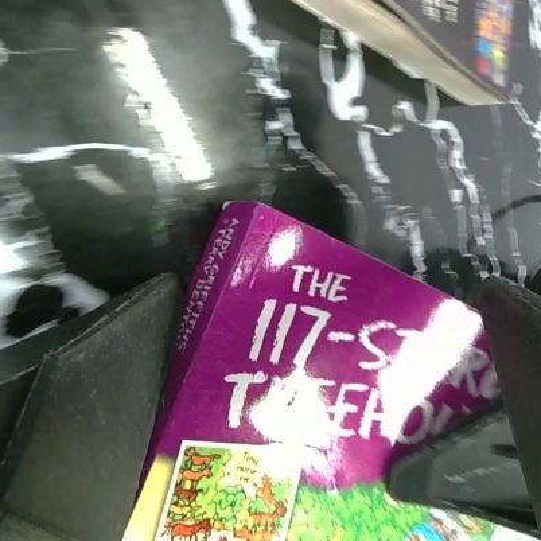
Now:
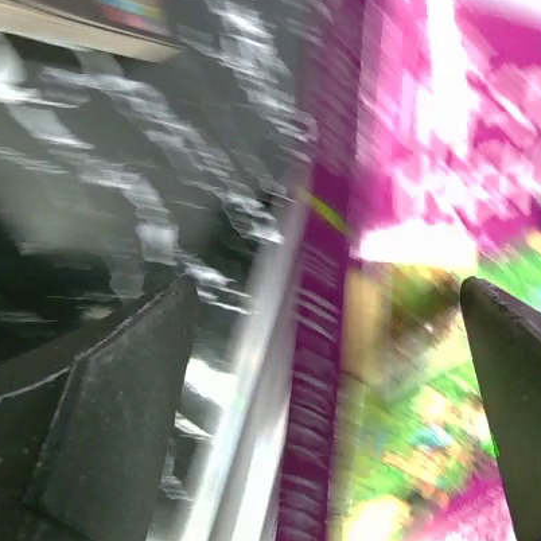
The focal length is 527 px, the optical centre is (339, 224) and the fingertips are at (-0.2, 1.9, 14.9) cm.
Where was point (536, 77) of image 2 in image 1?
out of view
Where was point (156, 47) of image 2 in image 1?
[483, 95]
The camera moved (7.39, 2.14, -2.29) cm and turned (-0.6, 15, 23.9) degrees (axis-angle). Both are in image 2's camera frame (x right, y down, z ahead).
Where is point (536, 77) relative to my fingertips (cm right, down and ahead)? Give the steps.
In image 1: out of view, so can't triangulate
Depth ~ 14.6 cm
Right of the camera = (x - centre x) * depth / focal length = (536 - 339) * 14.6 / 527 = 5.5 cm
Down from the camera = (y - centre y) * depth / focal length = (77 - 224) * 14.6 / 527 = -4.1 cm
Offset = (right, down, depth) - fingertips = (5.5, -4.1, 14.6) - (-0.2, 1.9, 14.9) = (5.7, -6.0, -0.3) cm
Between the fingers? no
